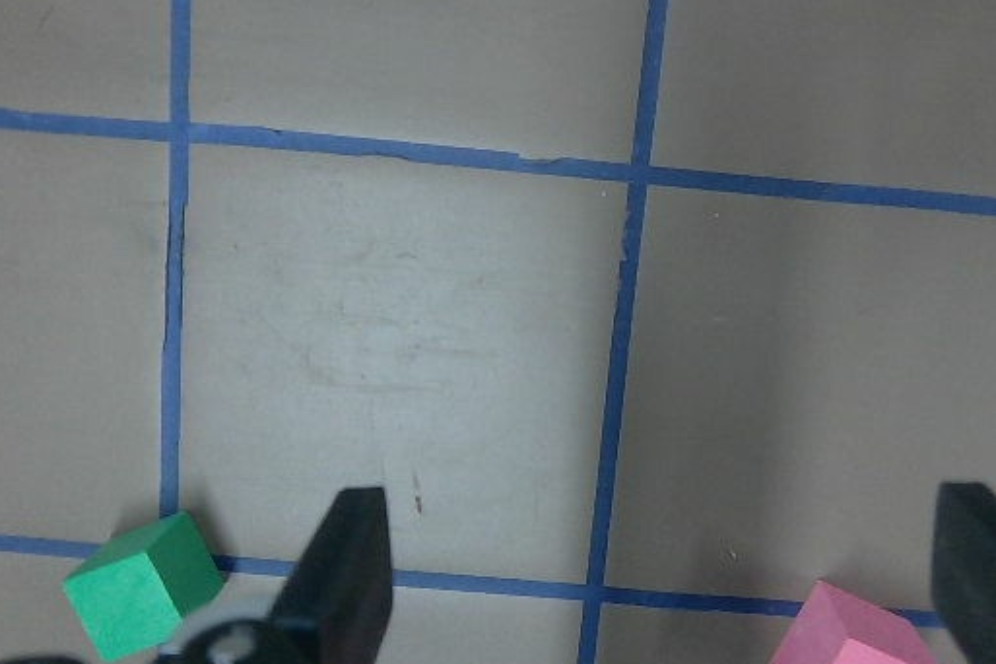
| the green cube @ (132, 591) distance to camera | 45.1 cm |
| the green cube @ (132, 591) left or right of hand | Left |
